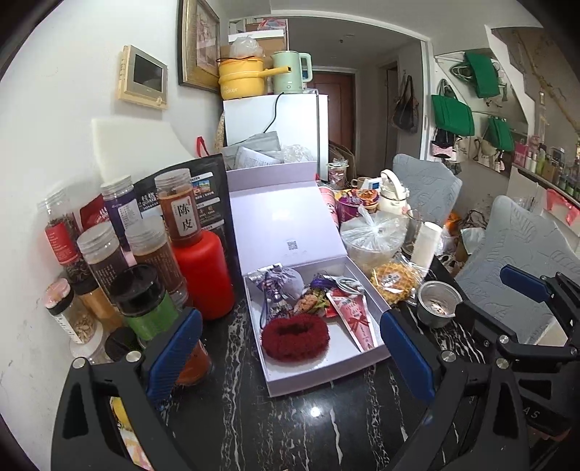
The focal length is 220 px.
Operator: Find the distance between the labelled jar seen at (180, 210) and the camera.
[a] 113 mm [b] 493 mm [c] 185 mm [d] 302 mm
Robot: [d]
Operator: How distant is the pink cone-shaped packet seen at (352, 319) from the labelled jar seen at (180, 210)?
[a] 488 mm [b] 327 mm
Robot: [b]
Operator: How far is the dark red fuzzy scrunchie seen at (295, 337) to the small metal cup seen at (437, 303)?
[a] 627 mm [b] 307 mm [c] 438 mm
Robot: [b]
Operator: Estimate the camera's range to the purple drawstring pouch seen at (283, 284).
[a] 575 mm [b] 370 mm [c] 893 mm
Robot: [b]
Operator: Which of these two is further from the camera: the pink cone-shaped packet seen at (352, 319), the dark red fuzzy scrunchie seen at (295, 337)?
[a] the pink cone-shaped packet [b] the dark red fuzzy scrunchie
Robot: [a]
Operator: From this vantage point, how far off is the dark marbled desk seen at (276, 428)?
[a] 226 mm [b] 365 mm [c] 591 mm
Robot: [a]
Operator: Tell which is farther away: the small metal cup seen at (437, 303) or the surface at (371, 343).
[a] the small metal cup seen at (437, 303) [b] the surface at (371, 343)
Robot: [a]
Operator: how far the purple drawstring pouch seen at (283, 284) from the dark marbled desk seen at (276, 428)
[a] 136 mm [b] 231 mm
Robot: [b]
